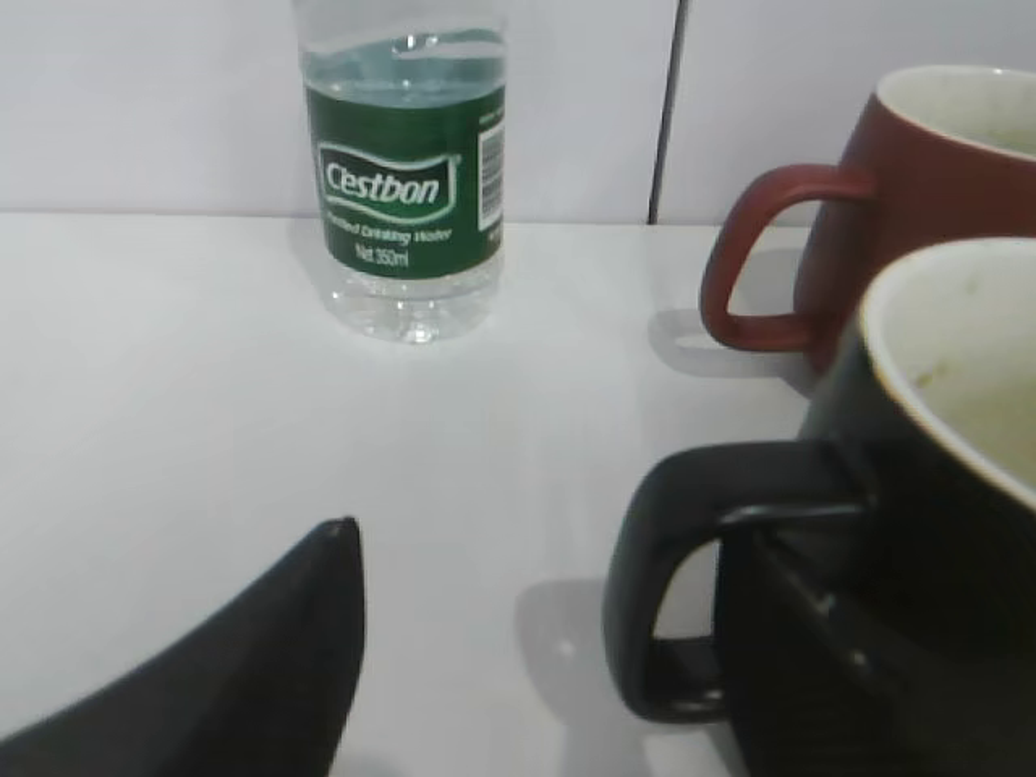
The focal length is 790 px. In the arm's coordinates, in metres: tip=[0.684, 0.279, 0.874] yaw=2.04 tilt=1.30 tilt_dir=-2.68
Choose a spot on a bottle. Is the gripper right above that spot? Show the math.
Bottle: pixel (400, 73)
Where the gripper would land: (524, 748)
Error right in the picture ≈ -0.035 m
Error up in the picture ≈ 0.133 m
Picture right, in the arm's axes = (cos(yaw), sin(yaw)) = (cos(2.04), sin(2.04)) = (-0.452, 0.892)
Picture up, in the arm's axes = (-sin(yaw), cos(yaw)) = (-0.892, -0.452)
Move = error right × picture right + error up × picture up = -0.035 × (-0.452, 0.892) + 0.133 × (-0.892, -0.452) = (-0.103, -0.091) m
Goal = tip + move = (0.684, 0.279) + (-0.103, -0.091) = (0.581, 0.188) m
Distance to move = √((-0.103)² + (-0.091)²) = 0.137 m
Lined up (within 0.02 m)? 0.137 ≥ 0.02, so no
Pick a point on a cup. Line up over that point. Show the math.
Cup: pixel (936, 169)
Where the gripper would land: (524, 748)
Error right in the picture ≈ 0.095 m
Error up in the picture ≈ 0.106 m
Picture right, in the arm's axes = (cos(yaw), sin(yaw)) = (cos(2.04), sin(2.04)) = (-0.452, 0.892)
Picture up, in the arm's axes = (-sin(yaw), cos(yaw)) = (-0.892, -0.452)
Move = error right × picture right + error up × picture up = 0.095 × (-0.452, 0.892) + 0.106 × (-0.892, -0.452) = (-0.137, 0.037) m
Goal = tip + move = (0.684, 0.279) + (-0.137, 0.037) = (0.547, 0.316) m
Distance to move = √((-0.137)² + 0.037²) = 0.142 m
Lined up already (within 0.02 m)? 0.142 ≥ 0.02, so no
